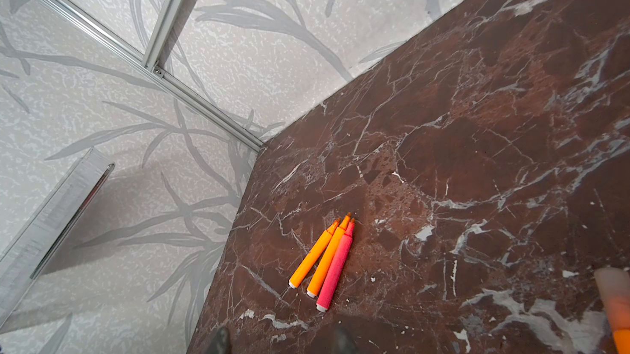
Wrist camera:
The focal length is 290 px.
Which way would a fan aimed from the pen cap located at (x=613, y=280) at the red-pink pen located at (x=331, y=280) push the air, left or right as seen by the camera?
Left.
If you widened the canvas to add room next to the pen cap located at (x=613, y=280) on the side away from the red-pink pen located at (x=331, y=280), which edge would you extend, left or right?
Right.
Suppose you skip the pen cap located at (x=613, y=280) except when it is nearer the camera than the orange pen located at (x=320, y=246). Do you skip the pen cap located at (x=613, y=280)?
No.
